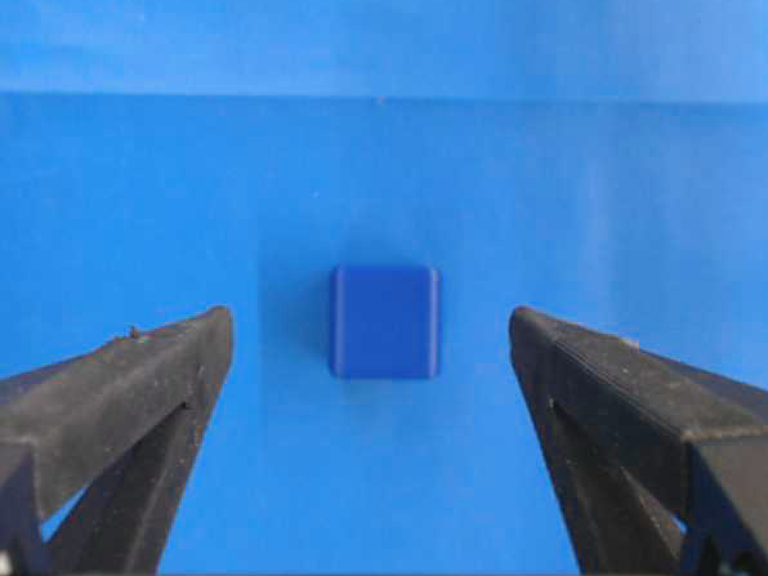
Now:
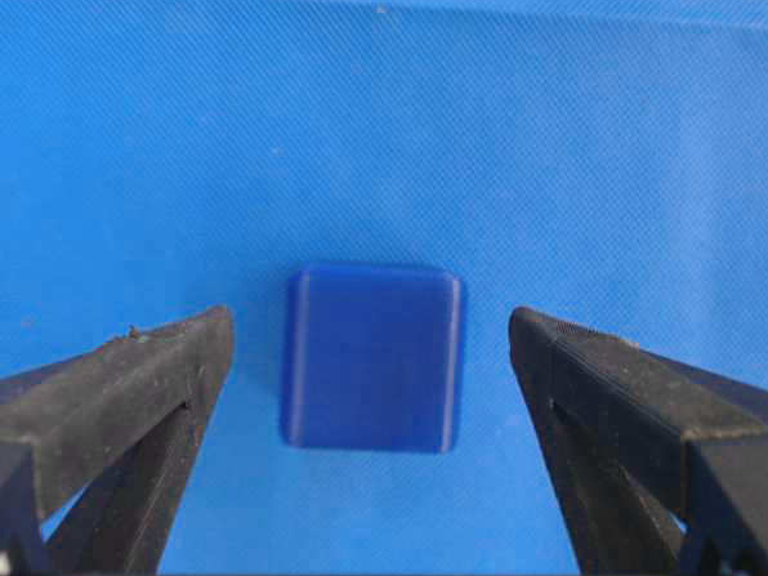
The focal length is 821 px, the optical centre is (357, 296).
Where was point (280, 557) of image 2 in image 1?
[329, 467]
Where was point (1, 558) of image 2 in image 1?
on the gripper
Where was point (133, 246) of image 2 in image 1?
[228, 265]
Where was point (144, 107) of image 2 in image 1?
[233, 176]
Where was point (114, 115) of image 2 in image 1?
[214, 182]
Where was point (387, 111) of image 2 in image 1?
[388, 172]
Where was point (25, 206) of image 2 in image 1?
[159, 242]
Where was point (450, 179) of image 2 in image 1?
[431, 214]
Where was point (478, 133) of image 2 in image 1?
[448, 183]
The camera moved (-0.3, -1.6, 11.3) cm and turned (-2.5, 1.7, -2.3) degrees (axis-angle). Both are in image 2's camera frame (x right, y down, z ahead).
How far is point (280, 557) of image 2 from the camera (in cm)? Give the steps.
Same point in image 1: (329, 467)
Lens distortion: small
Corrected for the turn = (329, 467) rotated by (2.5, -1.7, 2.3) degrees = (299, 428)
Disparity in y = 428 - 557 = -129 px
Pixels from centre = 428 - 296 = 132 px
Depth = (focal length * move down - pixels from centre * move ahead) / disparity = (821 * (-1.6) - 132 * 11.3) / (-129) = (-1313.6 - 1491.6) / (-129) = -2805.2 / (-129) = 21.7 cm
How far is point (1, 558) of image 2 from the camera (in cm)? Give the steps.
Same point in image 1: it moves with the camera, so can't triangulate
Depth ~ 8.9 cm
